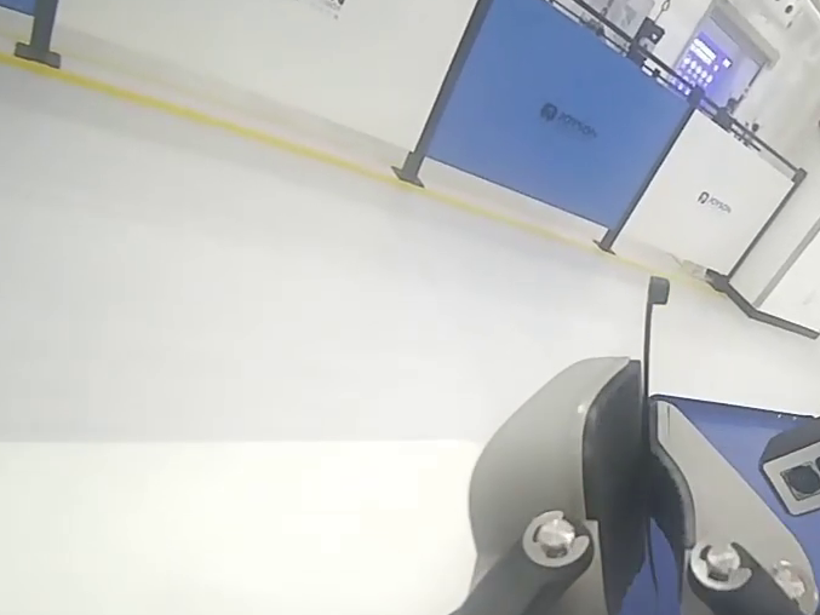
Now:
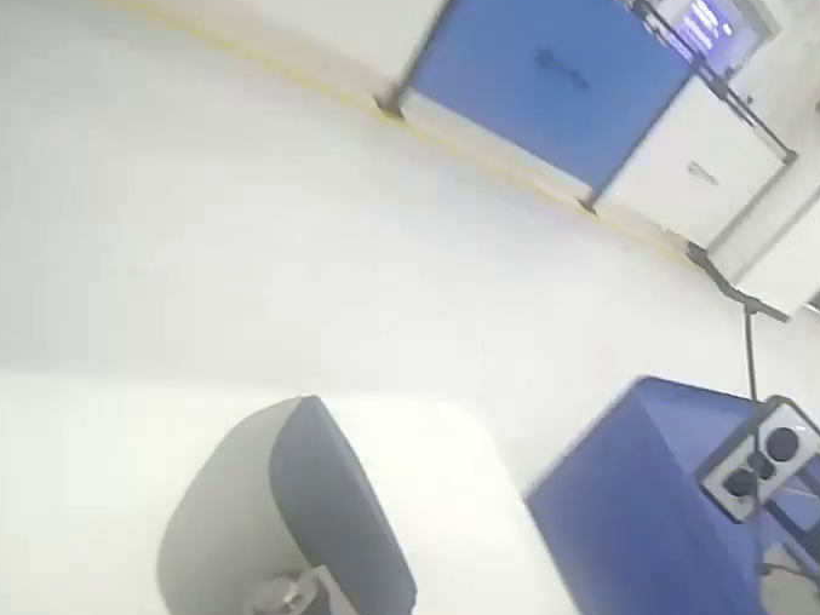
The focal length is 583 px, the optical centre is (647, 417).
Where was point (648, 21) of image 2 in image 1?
[646, 65]
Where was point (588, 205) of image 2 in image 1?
[604, 245]
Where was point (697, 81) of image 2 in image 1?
[699, 115]
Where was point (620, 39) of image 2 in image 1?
[620, 85]
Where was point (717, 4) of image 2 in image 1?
[714, 40]
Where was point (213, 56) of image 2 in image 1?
[241, 147]
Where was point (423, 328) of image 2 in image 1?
[453, 380]
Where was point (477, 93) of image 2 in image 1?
[489, 153]
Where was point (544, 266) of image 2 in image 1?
[567, 309]
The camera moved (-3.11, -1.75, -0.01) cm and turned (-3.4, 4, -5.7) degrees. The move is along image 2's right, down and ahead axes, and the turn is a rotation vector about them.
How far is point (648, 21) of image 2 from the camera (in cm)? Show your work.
Same point in image 1: (646, 65)
Lens distortion: too large to triangulate
Depth by eye ≈ 306.5 cm
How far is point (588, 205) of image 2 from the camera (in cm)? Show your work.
Same point in image 1: (604, 245)
Lens distortion: small
Corrected for the turn = (604, 245) rotated by (3.4, -4, 5.7) degrees = (581, 200)
Shift in x = 581 − 588 = -7 px, too small to triangulate
Depth by eye ≈ 383.4 cm
